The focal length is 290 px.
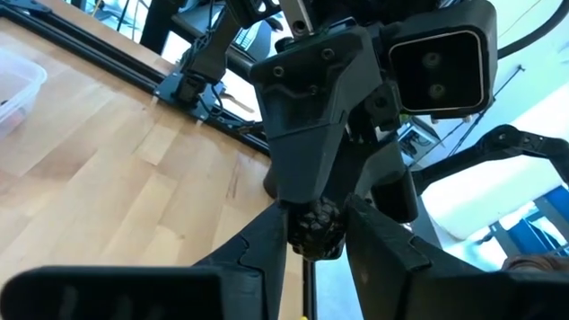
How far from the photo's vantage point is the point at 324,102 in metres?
0.143

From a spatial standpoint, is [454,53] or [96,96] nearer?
[454,53]

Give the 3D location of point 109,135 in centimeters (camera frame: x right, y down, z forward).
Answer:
(-31.4, -4.4, 52.1)

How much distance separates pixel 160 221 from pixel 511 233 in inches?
105.50

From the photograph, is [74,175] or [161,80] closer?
[74,175]

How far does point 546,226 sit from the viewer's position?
2035 millimetres

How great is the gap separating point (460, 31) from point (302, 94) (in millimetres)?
89

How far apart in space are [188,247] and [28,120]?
1.044ft

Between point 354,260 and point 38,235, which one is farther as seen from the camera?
point 38,235

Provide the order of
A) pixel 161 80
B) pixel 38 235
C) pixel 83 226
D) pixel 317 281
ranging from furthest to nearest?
pixel 161 80 > pixel 317 281 > pixel 83 226 > pixel 38 235

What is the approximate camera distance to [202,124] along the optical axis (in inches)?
27.25

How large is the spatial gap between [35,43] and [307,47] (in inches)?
26.46

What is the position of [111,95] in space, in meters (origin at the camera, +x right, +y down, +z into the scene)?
(-0.349, -0.130, 0.589)

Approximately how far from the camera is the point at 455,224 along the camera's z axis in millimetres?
2595

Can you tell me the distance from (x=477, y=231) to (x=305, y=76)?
2.979 m

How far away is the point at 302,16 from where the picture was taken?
0.152 meters

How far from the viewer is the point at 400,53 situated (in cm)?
16.8

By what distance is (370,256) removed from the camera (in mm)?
76

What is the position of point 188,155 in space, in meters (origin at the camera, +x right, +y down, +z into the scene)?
(-0.195, -0.008, 0.597)

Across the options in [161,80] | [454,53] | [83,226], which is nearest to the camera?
[454,53]

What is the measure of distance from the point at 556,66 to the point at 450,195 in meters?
1.511

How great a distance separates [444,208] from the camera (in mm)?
2670

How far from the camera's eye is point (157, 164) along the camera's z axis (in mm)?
538
